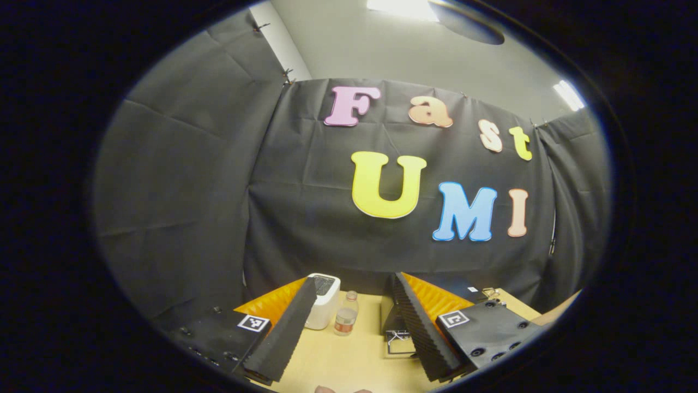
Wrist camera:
Input: How far is the small bottle @ (345,320) from where the picture was taken? Reply in plain English.
Output: The distance from the camera to the small bottle @ (345,320) is 15.4 in.
Input: How much distance lies between the small bottle @ (345,320) and the white appliance @ (322,299), point to point? Reply in plain English.
Output: The white appliance @ (322,299) lies at a distance from the small bottle @ (345,320) of about 3.9 in.
Input: Are the camera and the spot at (355,177) separated by more than 21 in?
Output: Yes
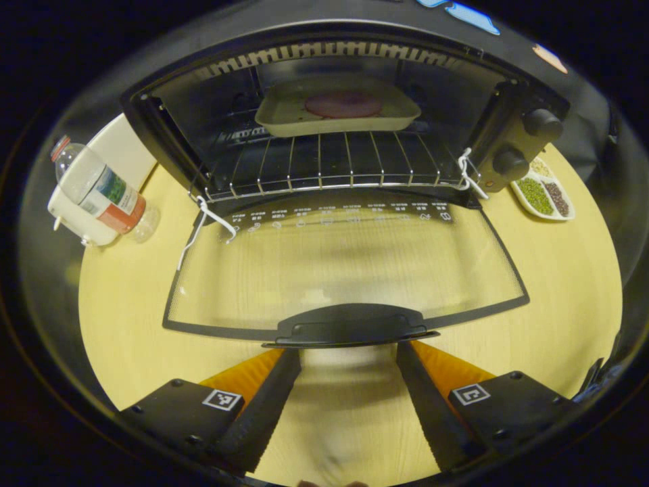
Input: How far is the shallow beige tray @ (337,111) from where the picture was taken? Reply in plain English.
Output: The distance from the camera to the shallow beige tray @ (337,111) is 7.0 in.
Input: How much distance lies between the oven door @ (345,266) and the spot at (231,216), point to point? Reply in plain English.
Output: The spot at (231,216) lies at a distance from the oven door @ (345,266) of about 5.1 in.
Input: Are the camera and the oven door @ (345,266) separated by more than 5 in?
Output: Yes
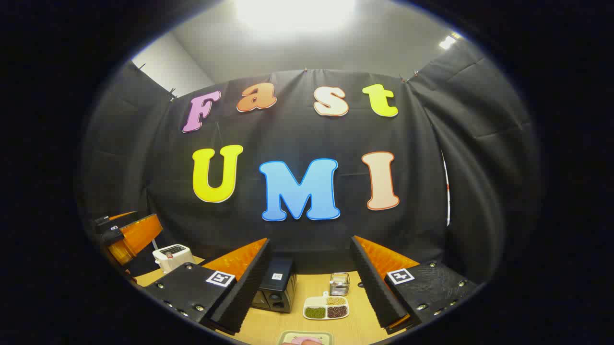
Input: How far is the cloth wall @ (307,230) from where the picture was taken? Reply in plain English.
Output: The distance from the camera to the cloth wall @ (307,230) is 25.0 in.
Input: How much distance lies between the cloth wall @ (307,230) and the spot at (370,200), point to point? Reply in plain English.
Output: The spot at (370,200) lies at a distance from the cloth wall @ (307,230) of about 12.6 in.
Input: Are the camera and the spot at (270,91) separated by more than 50 in?
Output: No
